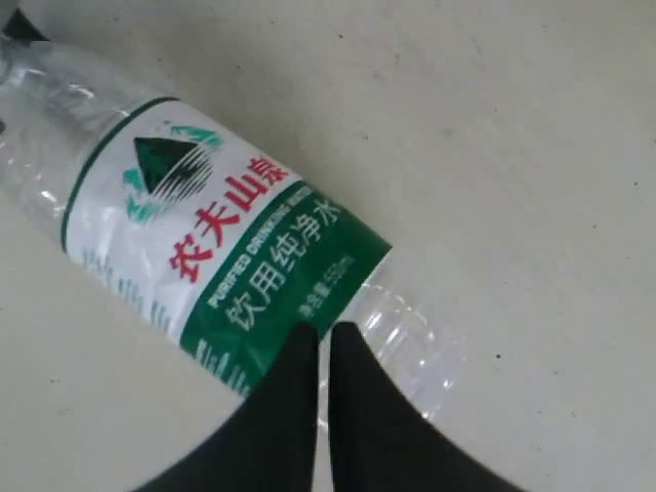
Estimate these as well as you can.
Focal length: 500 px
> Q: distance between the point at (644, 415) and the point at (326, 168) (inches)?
about 5.8 inches
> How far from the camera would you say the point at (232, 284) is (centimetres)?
about 16.4 centimetres
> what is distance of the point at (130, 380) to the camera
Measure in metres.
about 0.234 metres
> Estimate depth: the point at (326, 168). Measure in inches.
about 8.0 inches
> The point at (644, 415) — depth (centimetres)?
about 18.4 centimetres
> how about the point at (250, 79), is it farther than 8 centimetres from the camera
yep
